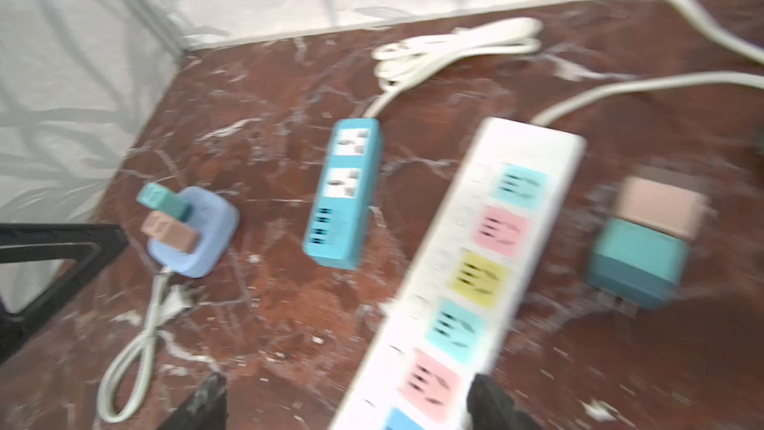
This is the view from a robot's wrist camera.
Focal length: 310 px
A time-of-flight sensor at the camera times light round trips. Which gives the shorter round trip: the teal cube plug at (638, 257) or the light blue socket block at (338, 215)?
The teal cube plug.
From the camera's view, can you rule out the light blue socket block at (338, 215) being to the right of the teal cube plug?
Yes.
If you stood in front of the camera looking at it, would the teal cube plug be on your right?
No.
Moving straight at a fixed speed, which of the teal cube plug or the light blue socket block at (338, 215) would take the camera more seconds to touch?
The light blue socket block.
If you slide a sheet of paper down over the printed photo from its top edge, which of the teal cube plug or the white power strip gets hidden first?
The teal cube plug.
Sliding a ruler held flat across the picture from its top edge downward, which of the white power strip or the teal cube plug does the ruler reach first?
The teal cube plug.
